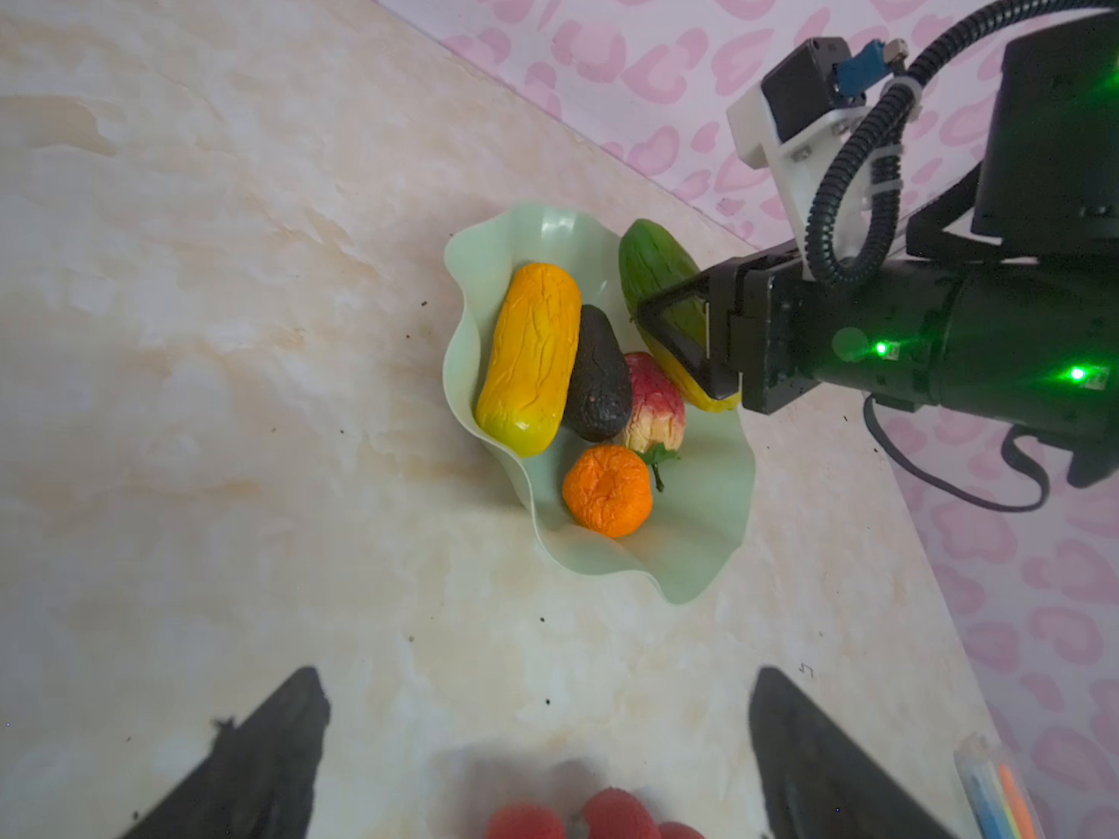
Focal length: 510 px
What's the straight distance from the dark avocado near <600, 389> over to the small orange near <605, 487>, in inches?

2.0

What is the distance between the camera and the small orange near <605, 487>, in inches?

11.2

If I'm looking through this camera, how far away is the yellow gourd near <534, 341>, in inches?

11.1

How wide is the dark avocado near <600, 389> from the gripper's point of view, in inches?

1.4

What distance is there between the pale green fruit bowl near <681, 550> and the yellow gourd near <534, 341>, in inches?

5.3

Estimate the physical length of the dark avocado near <600, 389> from the picture. Give it in inches.

2.8

If I'm looking through this camera, how far away is the pale green fruit bowl near <681, 550>, in inches?

10.9

How far into the scene is the dark avocado near <600, 389>, counting from the camera, in inches?

11.5

